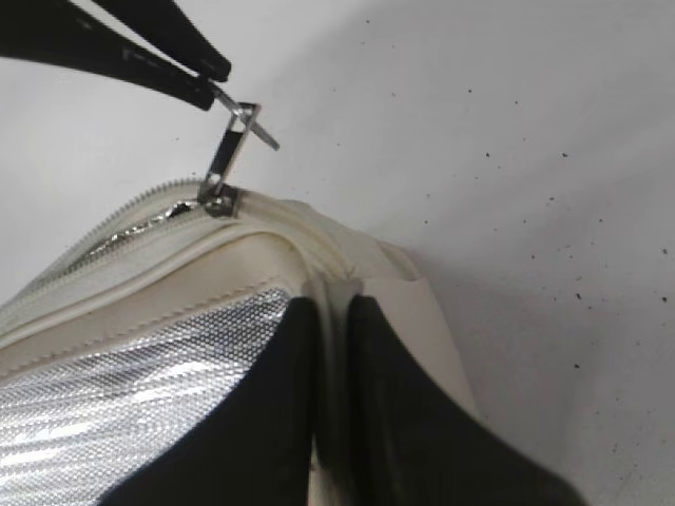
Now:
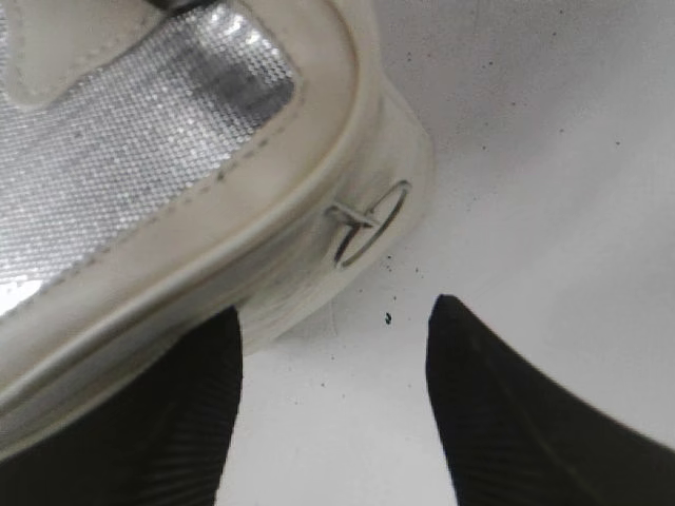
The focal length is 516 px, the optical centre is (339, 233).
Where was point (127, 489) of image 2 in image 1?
on the gripper
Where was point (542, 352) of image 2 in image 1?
out of view
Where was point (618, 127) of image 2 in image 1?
out of view
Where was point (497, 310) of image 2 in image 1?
out of view
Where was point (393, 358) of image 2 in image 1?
out of view
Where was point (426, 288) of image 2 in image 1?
out of view
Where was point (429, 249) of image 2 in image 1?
out of view
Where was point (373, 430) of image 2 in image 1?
out of view
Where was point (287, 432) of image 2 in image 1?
out of view
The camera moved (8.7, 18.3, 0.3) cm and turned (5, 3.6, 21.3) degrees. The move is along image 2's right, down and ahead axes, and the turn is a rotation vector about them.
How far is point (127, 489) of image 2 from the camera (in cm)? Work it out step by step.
Same point in image 1: it moves with the camera, so can't triangulate
Depth ~ 6.0 cm
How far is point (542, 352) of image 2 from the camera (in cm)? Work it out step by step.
Same point in image 1: out of view, so can't triangulate
Depth ~ 18.7 cm
